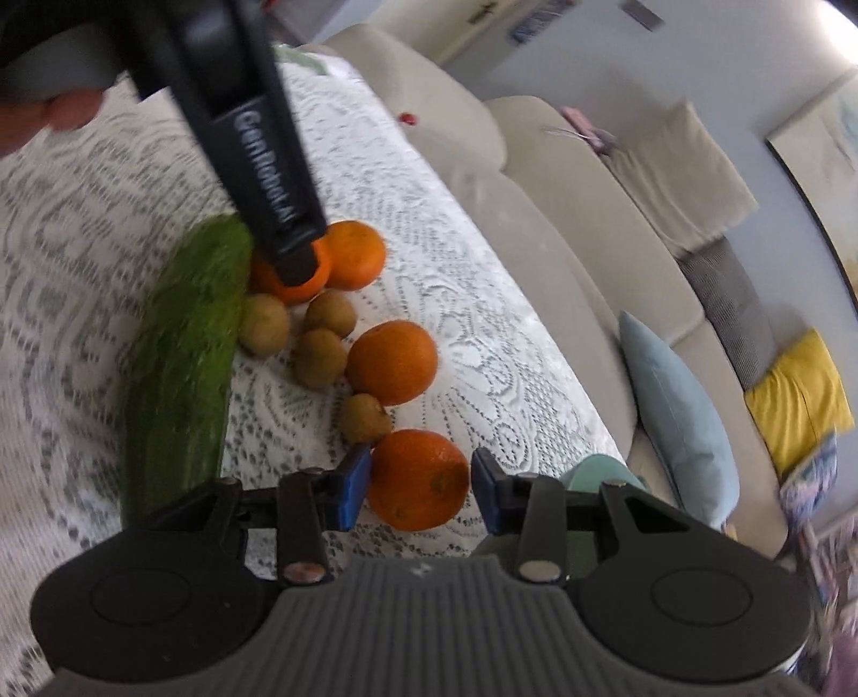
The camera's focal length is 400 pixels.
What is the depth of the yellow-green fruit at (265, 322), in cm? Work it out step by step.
Real size ≈ 2.8 cm
Edges: (260, 357), (269, 295)
Apparent size = sqrt((269 - 260)^2 + (357 - 295)^2) = 63 px
Depth = focal length * real size / apparent size = 400 * 2.8 / 63 = 17.8 cm
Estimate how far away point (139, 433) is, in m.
0.097
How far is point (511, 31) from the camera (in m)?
2.087
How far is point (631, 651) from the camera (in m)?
0.035
